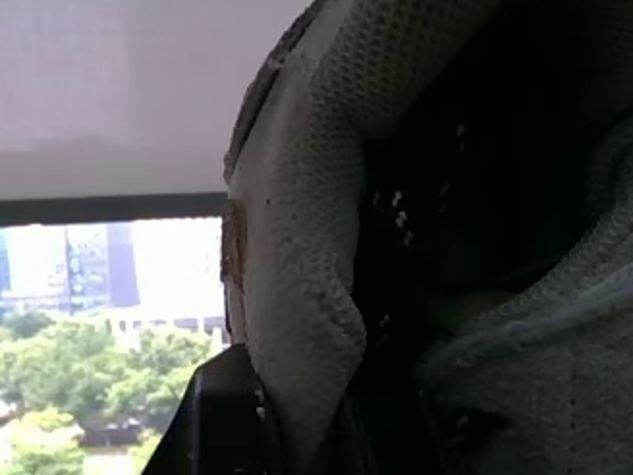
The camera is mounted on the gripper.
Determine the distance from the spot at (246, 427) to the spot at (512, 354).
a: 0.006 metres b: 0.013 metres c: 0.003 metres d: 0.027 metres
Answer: d
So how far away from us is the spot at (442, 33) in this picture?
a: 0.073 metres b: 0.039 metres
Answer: a
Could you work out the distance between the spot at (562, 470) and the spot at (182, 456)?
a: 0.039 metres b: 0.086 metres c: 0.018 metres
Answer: a
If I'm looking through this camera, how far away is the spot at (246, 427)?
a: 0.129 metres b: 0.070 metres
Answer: b
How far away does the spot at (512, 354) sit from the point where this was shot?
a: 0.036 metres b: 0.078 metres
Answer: b
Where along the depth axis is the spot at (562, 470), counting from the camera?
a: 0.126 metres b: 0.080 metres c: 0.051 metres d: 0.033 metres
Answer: b
